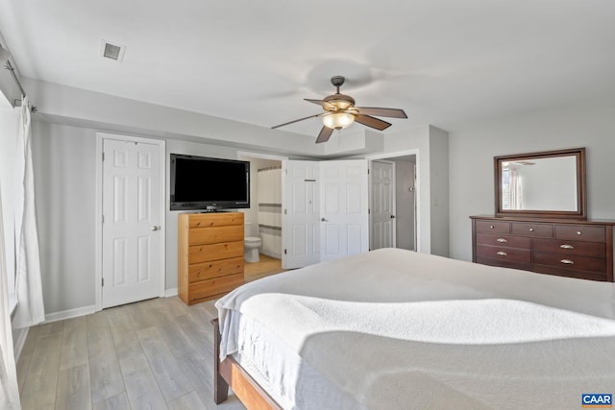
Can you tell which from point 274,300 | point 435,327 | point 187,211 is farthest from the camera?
point 187,211

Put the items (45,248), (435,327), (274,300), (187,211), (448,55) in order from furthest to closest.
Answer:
(187,211)
(45,248)
(448,55)
(274,300)
(435,327)

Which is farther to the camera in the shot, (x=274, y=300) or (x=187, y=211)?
(x=187, y=211)

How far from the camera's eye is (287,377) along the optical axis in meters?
1.12

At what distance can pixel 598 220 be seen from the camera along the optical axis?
300 centimetres

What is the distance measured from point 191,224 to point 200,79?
1672mm

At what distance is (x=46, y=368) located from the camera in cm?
199

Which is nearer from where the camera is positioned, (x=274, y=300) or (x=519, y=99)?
(x=274, y=300)

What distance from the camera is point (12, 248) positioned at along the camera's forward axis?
2271 mm

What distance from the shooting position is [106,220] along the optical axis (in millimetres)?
3109

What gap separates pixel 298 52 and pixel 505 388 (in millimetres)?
2175

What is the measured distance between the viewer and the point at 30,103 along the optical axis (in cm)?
241

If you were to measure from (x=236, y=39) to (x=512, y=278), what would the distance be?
244 centimetres

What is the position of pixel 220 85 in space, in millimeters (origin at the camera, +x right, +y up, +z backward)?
(-842, 1154, -2600)

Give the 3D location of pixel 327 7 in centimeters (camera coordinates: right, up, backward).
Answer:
(11, 114, -154)

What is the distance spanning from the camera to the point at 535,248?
3.11 metres

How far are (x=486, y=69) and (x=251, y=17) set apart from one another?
1987 mm

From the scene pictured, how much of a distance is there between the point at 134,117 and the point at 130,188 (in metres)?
0.86

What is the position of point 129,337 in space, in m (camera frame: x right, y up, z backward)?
(-1.63, -1.21, -2.45)

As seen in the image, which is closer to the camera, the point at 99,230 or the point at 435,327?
the point at 435,327

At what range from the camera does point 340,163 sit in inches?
189

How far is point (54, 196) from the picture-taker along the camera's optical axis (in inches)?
111

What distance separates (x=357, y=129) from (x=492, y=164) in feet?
6.50
